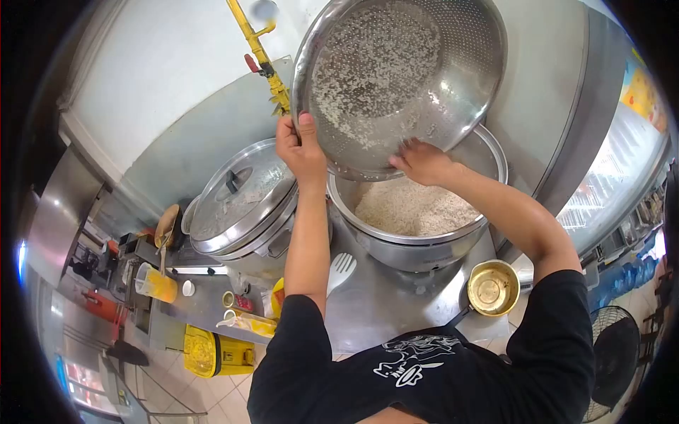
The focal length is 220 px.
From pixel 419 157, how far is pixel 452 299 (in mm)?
532

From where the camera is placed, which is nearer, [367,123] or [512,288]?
[367,123]

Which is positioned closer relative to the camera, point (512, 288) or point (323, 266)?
point (323, 266)

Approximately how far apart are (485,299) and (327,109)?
0.768m

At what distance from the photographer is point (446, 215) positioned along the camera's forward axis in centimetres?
56.2

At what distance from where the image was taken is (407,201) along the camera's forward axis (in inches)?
22.61

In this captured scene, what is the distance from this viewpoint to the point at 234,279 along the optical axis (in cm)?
86.2

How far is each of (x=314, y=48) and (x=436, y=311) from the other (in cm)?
77.2

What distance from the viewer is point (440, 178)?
0.370m

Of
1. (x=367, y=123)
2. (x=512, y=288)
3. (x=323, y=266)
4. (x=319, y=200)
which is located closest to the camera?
(x=319, y=200)

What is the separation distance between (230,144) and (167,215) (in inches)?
34.82

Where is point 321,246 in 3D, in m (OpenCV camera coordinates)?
(-0.052, 0.046, 0.386)

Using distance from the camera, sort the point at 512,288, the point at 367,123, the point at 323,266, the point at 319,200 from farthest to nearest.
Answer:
the point at 512,288, the point at 367,123, the point at 323,266, the point at 319,200

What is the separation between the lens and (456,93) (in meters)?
0.442

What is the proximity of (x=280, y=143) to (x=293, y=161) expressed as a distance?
0.113ft

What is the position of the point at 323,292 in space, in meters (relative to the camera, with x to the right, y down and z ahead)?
(-0.055, 0.143, 0.417)

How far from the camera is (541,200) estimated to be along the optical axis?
1.297 ft

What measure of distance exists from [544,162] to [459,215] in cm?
29.0

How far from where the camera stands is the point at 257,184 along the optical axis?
523mm

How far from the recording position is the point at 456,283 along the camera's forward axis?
2.286 feet

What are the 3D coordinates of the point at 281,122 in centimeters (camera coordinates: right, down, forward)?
(-10.0, -14.2, 28.2)

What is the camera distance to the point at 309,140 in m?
0.282
